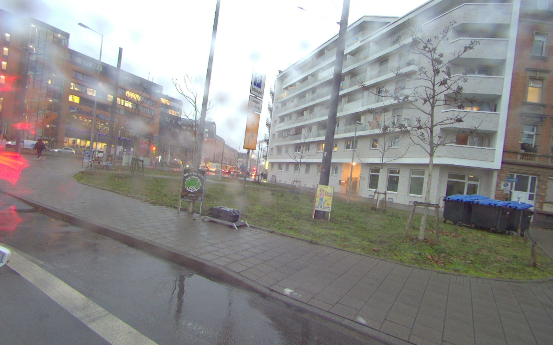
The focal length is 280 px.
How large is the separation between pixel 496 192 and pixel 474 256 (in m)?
20.3

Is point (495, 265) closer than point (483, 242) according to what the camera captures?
Yes

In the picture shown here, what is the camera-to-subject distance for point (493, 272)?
5.85m

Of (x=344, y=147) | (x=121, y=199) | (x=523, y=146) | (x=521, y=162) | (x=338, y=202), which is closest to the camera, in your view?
(x=121, y=199)

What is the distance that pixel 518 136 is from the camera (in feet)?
74.5

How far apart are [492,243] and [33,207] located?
1372 cm

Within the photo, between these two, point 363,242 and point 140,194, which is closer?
point 363,242

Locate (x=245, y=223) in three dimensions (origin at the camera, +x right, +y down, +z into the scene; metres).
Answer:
(-0.84, 1.08, 7.41)

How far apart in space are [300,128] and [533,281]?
145 ft

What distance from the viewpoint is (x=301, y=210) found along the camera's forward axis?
475 inches

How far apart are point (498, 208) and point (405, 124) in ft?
29.1

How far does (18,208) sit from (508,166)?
96.7 ft

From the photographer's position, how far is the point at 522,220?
12652 mm

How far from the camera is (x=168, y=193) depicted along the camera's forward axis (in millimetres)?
11826

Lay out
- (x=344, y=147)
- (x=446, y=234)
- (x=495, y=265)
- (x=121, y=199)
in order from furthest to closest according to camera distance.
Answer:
(x=344, y=147) → (x=446, y=234) → (x=121, y=199) → (x=495, y=265)

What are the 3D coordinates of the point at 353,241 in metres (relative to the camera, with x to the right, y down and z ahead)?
(1.98, 1.53, 7.41)

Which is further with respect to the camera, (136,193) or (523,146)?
(523,146)

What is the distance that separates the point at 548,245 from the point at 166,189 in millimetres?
16530

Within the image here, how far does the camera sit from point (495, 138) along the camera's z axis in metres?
23.0

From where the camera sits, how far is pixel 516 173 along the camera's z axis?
2289 centimetres

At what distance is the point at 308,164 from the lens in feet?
149

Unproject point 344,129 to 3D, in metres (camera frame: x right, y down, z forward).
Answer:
(8.31, -6.11, 35.36)

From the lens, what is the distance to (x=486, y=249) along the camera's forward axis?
822cm
